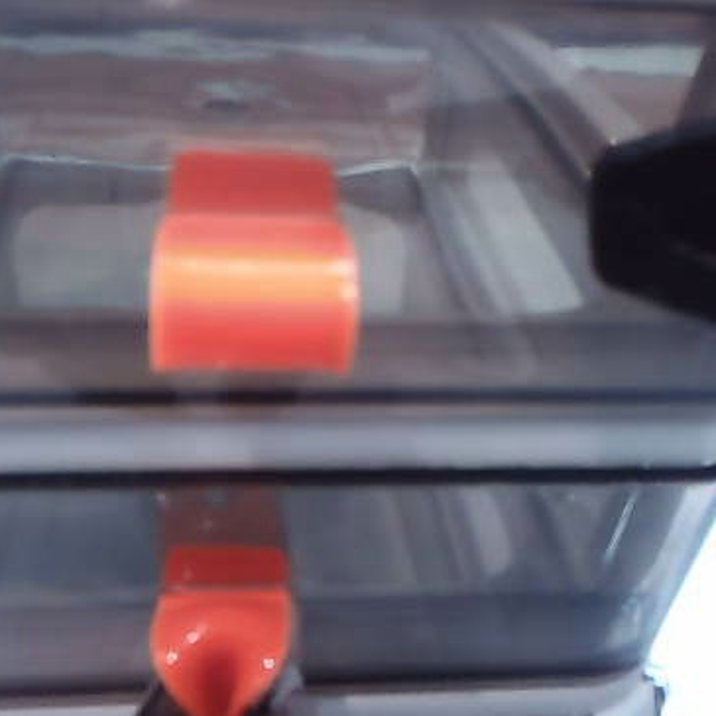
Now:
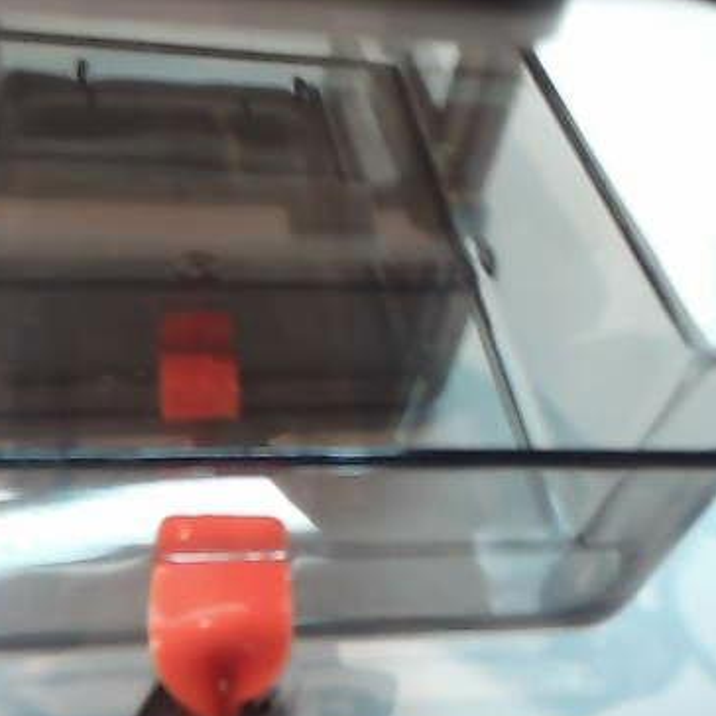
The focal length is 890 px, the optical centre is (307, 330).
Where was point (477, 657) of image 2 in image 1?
out of view
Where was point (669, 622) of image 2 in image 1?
out of view
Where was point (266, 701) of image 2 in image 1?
on the gripper
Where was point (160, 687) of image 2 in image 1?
on the gripper
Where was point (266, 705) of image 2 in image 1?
on the gripper
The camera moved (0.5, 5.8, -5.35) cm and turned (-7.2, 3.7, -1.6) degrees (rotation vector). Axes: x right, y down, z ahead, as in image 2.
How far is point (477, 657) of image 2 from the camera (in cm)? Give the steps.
In image 1: out of view, so can't triangulate
Depth by eye ≈ 17.5 cm
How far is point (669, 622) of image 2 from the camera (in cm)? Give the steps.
In image 1: out of view, so can't triangulate
Depth by eye ≈ 18.8 cm
